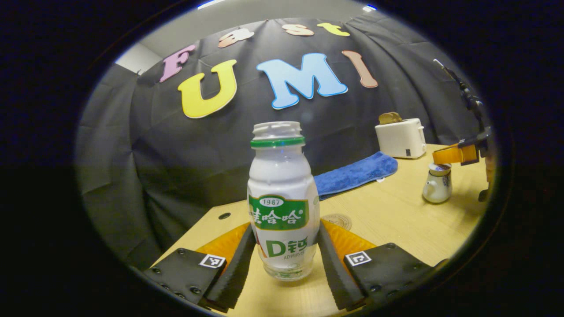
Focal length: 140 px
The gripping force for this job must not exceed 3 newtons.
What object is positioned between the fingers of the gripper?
A white bottle with a green label
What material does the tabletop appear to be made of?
The tabletop appears to be made of light-coloured wood or a wood-effect laminate.
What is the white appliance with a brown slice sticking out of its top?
A toaster
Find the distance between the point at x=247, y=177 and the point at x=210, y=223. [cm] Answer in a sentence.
The point at x=210, y=223 lies at a distance from the point at x=247, y=177 of about 27.7 centimeters.
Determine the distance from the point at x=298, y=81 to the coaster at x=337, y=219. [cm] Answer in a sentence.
The estimated distance from the coaster at x=337, y=219 to the point at x=298, y=81 is 62.5 centimeters.
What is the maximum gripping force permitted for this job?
3 newtons
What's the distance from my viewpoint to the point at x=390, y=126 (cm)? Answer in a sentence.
The camera depth at the point at x=390, y=126 is 47.8 centimeters.
